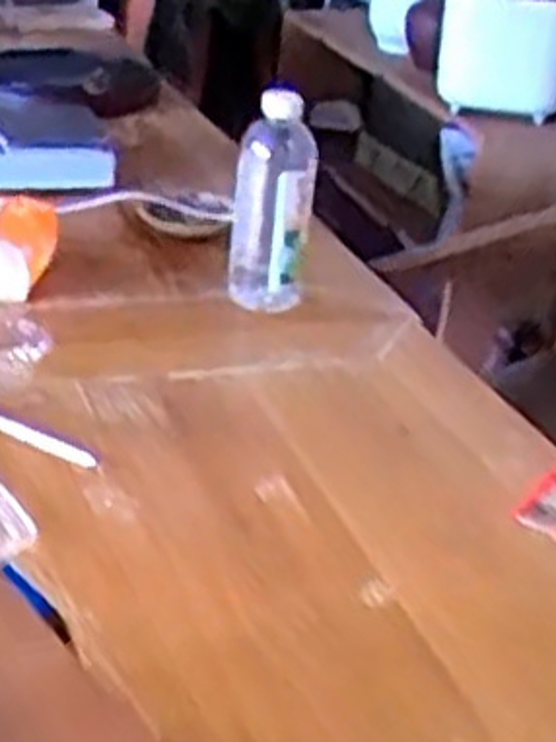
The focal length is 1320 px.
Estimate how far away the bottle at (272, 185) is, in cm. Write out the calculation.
Opposite edges: (287, 87), (259, 311)
Physical size ≈ 23.3 cm
Size in the image = √((287 − 259)² + (311 − 87)²) = 226 px
Distance = focal length × physical size / size in the image = 1320 × 23.3 / 226 = 136.1 cm
